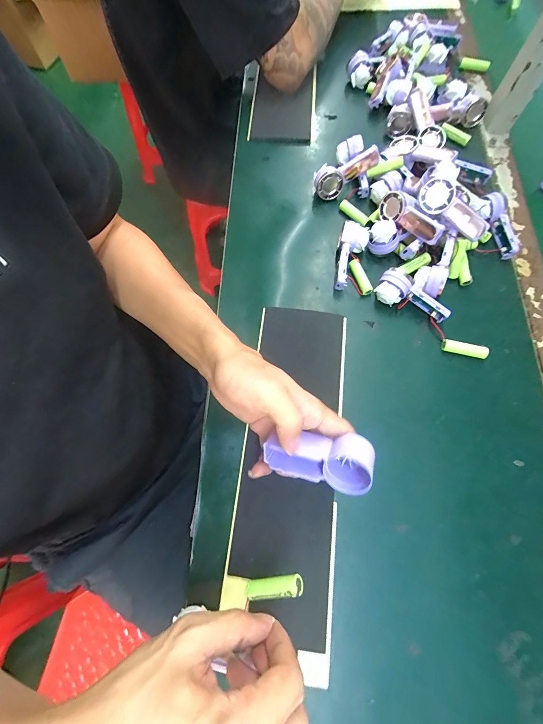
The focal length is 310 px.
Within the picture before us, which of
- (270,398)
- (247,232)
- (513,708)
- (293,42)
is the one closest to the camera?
(270,398)

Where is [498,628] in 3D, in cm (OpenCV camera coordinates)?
(21.5, 25.3, 29.5)

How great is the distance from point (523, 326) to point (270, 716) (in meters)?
0.467

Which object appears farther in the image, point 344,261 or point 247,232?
point 247,232

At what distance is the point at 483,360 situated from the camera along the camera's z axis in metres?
0.380

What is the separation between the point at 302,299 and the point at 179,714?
1.244ft

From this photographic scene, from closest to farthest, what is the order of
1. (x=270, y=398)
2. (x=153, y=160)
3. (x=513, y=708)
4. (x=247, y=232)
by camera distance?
(x=270, y=398)
(x=513, y=708)
(x=247, y=232)
(x=153, y=160)

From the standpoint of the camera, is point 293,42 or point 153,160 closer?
point 293,42

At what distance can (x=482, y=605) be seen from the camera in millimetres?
301

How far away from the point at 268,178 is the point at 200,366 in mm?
381

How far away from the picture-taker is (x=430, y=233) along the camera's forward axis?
39.8 cm

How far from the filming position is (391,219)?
0.422m

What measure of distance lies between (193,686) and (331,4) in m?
0.945

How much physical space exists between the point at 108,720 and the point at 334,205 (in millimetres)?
562

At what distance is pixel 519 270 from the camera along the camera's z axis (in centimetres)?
43.2

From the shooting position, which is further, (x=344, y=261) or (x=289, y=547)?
(x=344, y=261)

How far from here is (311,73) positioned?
1.939 ft

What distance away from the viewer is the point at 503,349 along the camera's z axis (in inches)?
15.30

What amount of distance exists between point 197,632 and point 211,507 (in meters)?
0.146

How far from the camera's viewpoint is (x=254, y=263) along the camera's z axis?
44.1 centimetres

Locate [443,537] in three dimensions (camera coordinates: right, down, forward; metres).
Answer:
(0.179, 0.182, 0.323)

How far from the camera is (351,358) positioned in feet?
1.304

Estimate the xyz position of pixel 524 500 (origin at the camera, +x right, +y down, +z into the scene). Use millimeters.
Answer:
(272, 149, 334)
